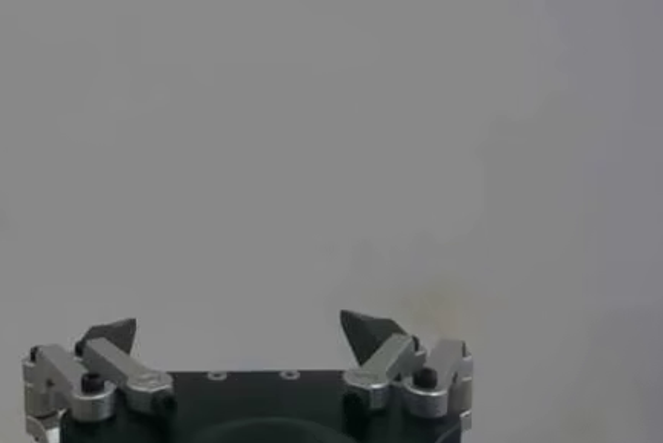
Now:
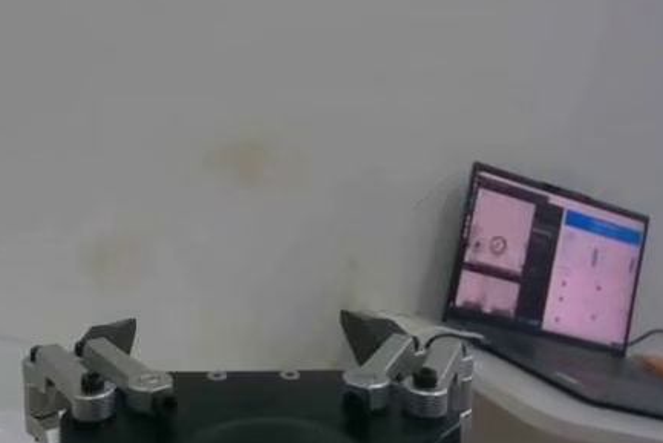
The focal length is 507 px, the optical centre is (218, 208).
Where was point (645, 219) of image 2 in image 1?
out of view
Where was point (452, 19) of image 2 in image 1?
out of view
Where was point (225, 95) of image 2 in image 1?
[391, 219]
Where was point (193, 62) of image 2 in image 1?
[350, 185]
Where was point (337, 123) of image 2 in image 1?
[536, 239]
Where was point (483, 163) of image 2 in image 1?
out of view
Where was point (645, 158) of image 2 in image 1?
out of view
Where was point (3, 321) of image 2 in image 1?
out of view
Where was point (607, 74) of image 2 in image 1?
out of view
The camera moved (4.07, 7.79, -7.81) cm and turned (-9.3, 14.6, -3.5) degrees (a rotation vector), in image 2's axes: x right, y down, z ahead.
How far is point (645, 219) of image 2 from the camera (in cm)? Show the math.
Same point in image 1: out of view, so can't triangulate
Estimated depth: about 86.3 cm
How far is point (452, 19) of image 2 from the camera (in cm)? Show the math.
Same point in image 1: out of view, so can't triangulate
Estimated depth: about 77.7 cm
